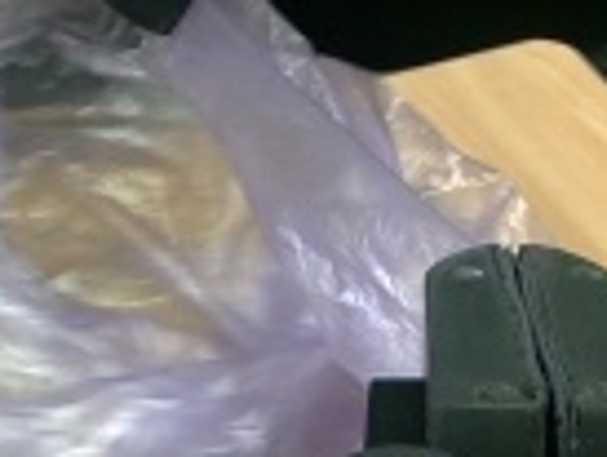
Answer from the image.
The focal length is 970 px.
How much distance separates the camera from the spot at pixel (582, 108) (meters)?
Close to 0.615 m.

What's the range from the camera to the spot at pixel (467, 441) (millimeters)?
Approximately 79 mm.

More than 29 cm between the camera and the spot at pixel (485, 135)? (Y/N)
Y

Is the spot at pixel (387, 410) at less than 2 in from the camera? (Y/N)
N

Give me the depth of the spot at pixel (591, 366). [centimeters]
Its depth is about 8.2 cm.

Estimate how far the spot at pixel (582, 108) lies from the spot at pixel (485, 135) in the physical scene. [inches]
Straight line: 2.8 in.

